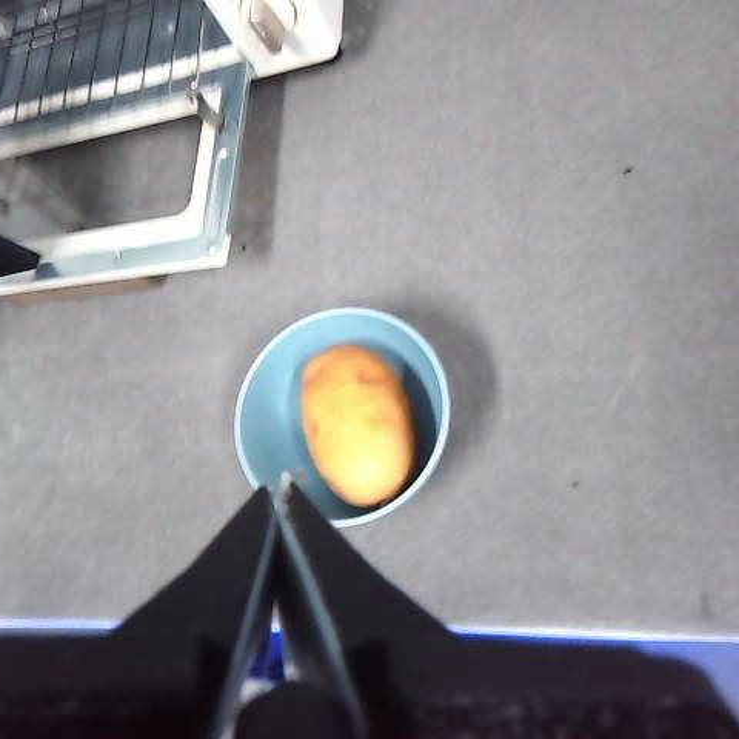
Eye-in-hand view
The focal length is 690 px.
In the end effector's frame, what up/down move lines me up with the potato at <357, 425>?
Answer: down by 0.08 m
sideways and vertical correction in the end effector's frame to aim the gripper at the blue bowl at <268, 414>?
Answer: left by 0.01 m, down by 0.10 m
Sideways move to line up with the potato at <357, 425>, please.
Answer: right by 0.04 m
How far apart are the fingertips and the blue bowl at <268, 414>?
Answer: 0.28 m
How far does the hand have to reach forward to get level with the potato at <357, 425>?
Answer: 0.21 m
